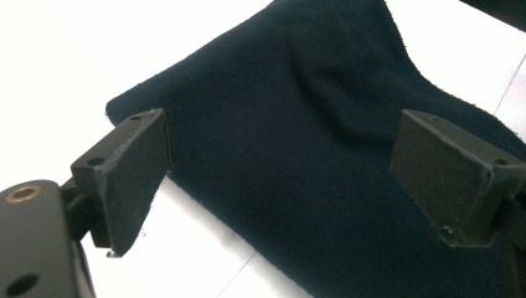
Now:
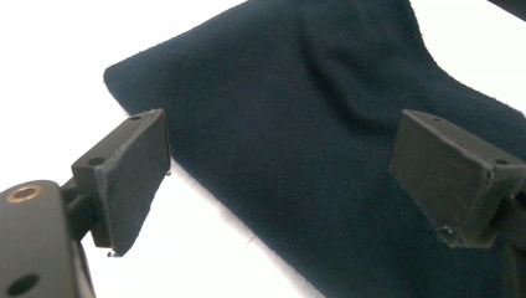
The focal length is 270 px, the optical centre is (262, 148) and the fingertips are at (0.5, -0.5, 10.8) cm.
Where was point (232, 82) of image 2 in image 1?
[227, 106]
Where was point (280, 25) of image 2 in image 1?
[271, 47]
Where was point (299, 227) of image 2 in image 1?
[298, 242]
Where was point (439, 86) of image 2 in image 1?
[424, 96]
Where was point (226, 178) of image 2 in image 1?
[225, 199]
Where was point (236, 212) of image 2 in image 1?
[237, 231]
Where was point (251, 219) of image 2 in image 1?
[251, 236]
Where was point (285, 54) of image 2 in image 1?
[277, 74]
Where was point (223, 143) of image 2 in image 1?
[222, 166]
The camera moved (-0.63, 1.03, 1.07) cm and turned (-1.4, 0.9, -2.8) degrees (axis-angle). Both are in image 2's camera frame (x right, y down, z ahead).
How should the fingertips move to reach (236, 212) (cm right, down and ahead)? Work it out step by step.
In image 1: (237, 231)
Lens distortion: small
With the camera's turn undone = (237, 231) rotated by (1.4, -0.9, 2.8) degrees = (229, 223)
Parallax in y = 223 - 212 = 11 px
Pixels from centre = 223 - 148 = 75 px
Depth = (focal length * move down - pixels from centre * move ahead) / parallax = (270 * 1.03 - 75 * 1.07) / 11 = (278.1 - 80.25) / 11 = 197.85 / 11 = 18.0 cm
Right of the camera = (x - centre x) * depth / focal length = (236 - 262) * 18.0 / 270 = -1.7 cm
Down from the camera = (y - centre y) * depth / focal length = (212 - 148) * 18.0 / 270 = 4.3 cm
From the fingertips = (right, down, depth) - fingertips = (-1.7, 4.3, 18.0) - (0.5, -0.5, 10.8) = (-2.2, 4.8, 7.2) cm
Between the fingers? no
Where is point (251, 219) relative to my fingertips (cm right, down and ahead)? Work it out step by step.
In image 1: (251, 236)
Lens distortion: small
With the camera's turn undone = (251, 236) rotated by (1.4, -0.9, 2.8) degrees = (243, 228)
Parallax in y = 228 - 219 = 9 px, too small to triangulate
Depth by eye ~ 17.4 cm
Right of the camera = (x - centre x) * depth / focal length = (251 - 262) * 17.4 / 270 = -0.7 cm
Down from the camera = (y - centre y) * depth / focal length = (219 - 148) * 17.4 / 270 = 4.6 cm
From the fingertips = (right, down, depth) - fingertips = (-0.7, 4.6, 17.4) - (0.5, -0.5, 10.8) = (-1.2, 5.1, 6.6) cm
Between the fingers? no
